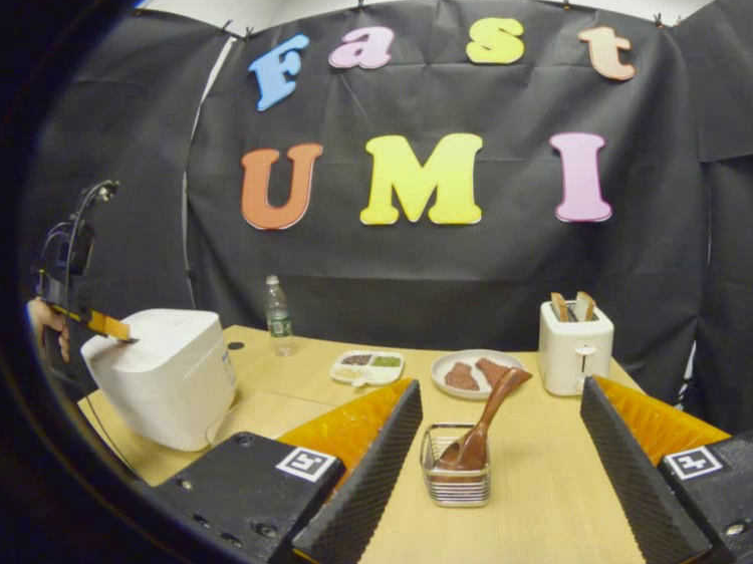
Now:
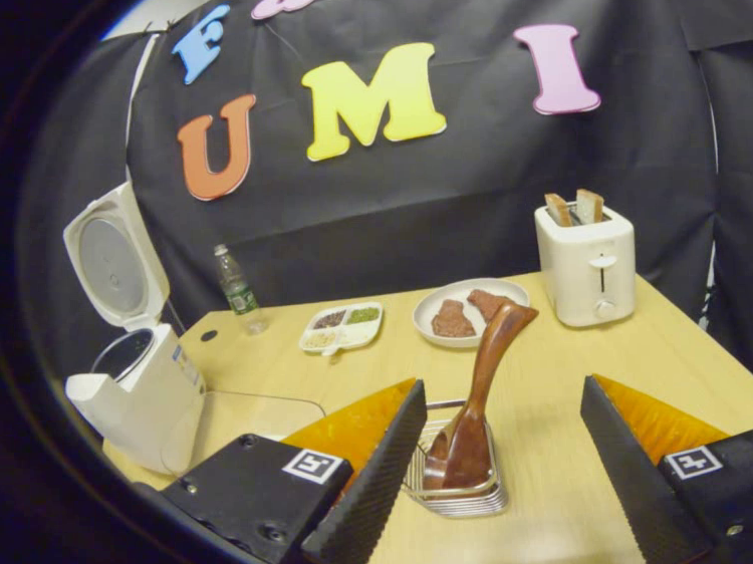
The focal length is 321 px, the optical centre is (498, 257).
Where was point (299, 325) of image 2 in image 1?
[329, 358]
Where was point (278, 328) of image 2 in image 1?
[306, 356]
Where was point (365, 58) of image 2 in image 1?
[423, 139]
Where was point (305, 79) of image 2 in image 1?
[369, 145]
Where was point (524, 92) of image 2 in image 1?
[550, 197]
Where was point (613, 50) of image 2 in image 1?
[633, 160]
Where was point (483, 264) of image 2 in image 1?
[491, 339]
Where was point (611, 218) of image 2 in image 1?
[599, 318]
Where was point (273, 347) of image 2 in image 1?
[300, 371]
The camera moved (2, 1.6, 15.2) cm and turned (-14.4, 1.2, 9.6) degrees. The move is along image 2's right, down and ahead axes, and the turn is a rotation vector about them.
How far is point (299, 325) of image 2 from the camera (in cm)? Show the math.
In image 1: (329, 358)
Lens distortion: too large to triangulate
Depth ≈ 58.5 cm
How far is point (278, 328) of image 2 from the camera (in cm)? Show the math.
In image 1: (306, 356)
Lens distortion: too large to triangulate
Depth ≈ 57.6 cm
